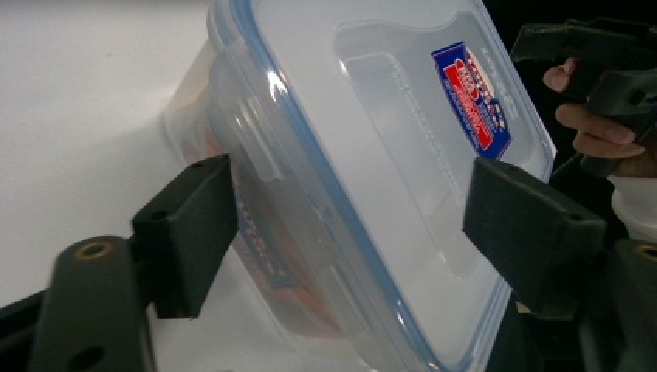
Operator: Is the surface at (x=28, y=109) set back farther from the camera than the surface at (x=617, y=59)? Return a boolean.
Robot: False
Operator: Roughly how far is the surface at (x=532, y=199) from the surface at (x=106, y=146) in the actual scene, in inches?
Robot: Approx. 5.0 in.
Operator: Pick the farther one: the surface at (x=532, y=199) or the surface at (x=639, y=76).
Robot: The surface at (x=639, y=76).
